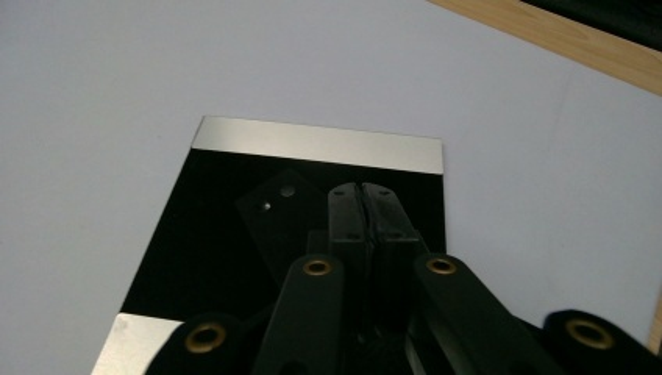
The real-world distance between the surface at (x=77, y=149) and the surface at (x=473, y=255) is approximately 25.7 cm.
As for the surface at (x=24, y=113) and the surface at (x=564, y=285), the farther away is the surface at (x=24, y=113).
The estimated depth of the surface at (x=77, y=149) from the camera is 22.1 cm.
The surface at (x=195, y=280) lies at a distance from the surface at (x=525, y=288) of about 17.4 cm.
